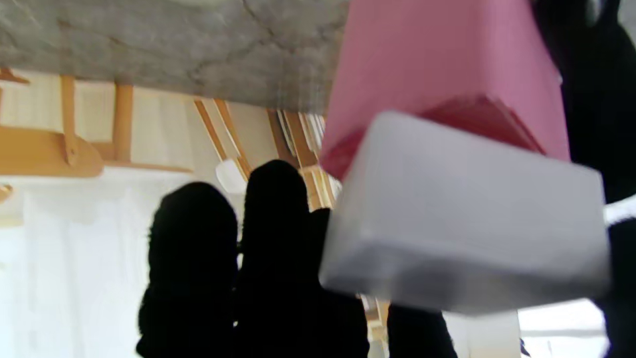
- camera range to the white handle at pixel [466, 242] (centimeters): 6.0
- the spot at [588, 39] depth value (centimeters): 10.8
- the spot at [147, 51] depth value (centimeters): 39.6
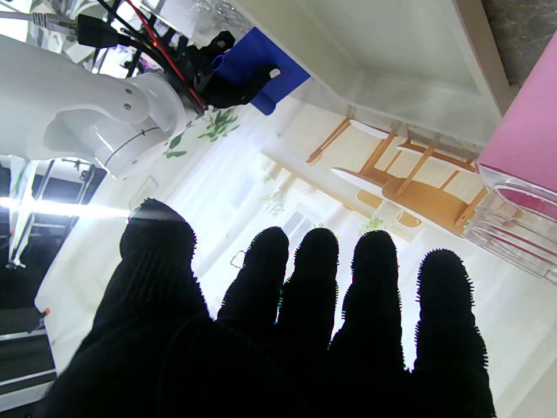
- camera range to the spot at [229, 21] (centimeters): 52.1
- the spot at [501, 350] depth value (centimeters): 37.3
- the spot at [481, 62] depth value (centimeters): 17.4
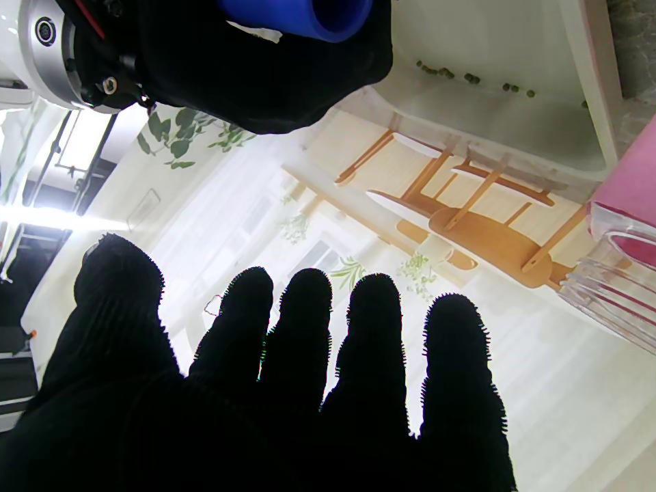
- camera range to the spot at [339, 296] (centimeters): 61.1
- the spot at [458, 172] depth value (centimeters): 61.5
- the spot at [526, 447] depth value (centimeters): 40.6
